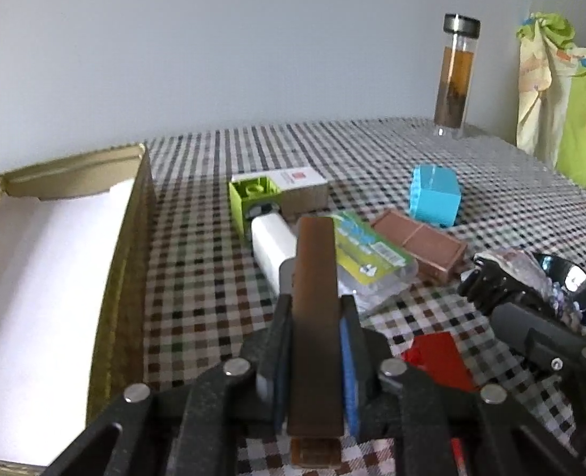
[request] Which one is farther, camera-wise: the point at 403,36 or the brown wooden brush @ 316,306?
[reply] the point at 403,36
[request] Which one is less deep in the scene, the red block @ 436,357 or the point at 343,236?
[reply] the red block @ 436,357
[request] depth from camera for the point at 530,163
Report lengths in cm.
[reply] roughly 42.6 cm
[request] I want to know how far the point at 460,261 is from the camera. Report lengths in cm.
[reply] roughly 21.8 cm
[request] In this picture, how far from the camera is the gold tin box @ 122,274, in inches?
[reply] roughly 6.1 in
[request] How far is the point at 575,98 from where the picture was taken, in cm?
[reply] roughly 49.8 cm
